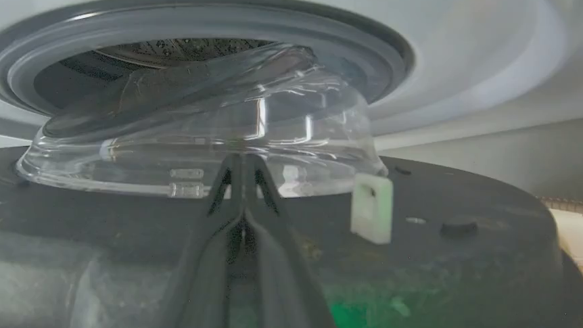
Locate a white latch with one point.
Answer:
(372, 208)

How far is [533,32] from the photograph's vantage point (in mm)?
171

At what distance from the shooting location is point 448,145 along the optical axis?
0.624m

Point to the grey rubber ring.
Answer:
[195,23]

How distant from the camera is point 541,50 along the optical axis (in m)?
0.193

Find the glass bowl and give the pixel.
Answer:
(210, 128)

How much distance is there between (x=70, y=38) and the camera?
13.4 centimetres
